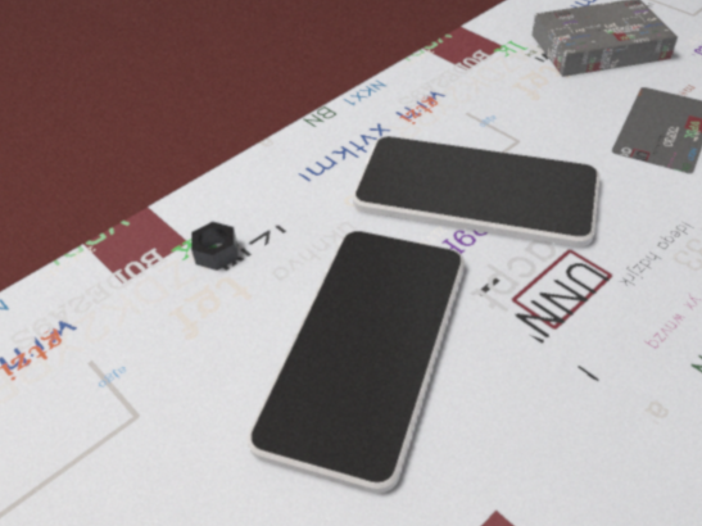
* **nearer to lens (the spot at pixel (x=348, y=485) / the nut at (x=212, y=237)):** the spot at pixel (x=348, y=485)
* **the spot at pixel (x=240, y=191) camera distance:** 482 millimetres
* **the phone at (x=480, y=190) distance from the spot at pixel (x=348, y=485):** 212 millimetres
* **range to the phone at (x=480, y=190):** 459 millimetres
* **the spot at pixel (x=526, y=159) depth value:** 478 millimetres
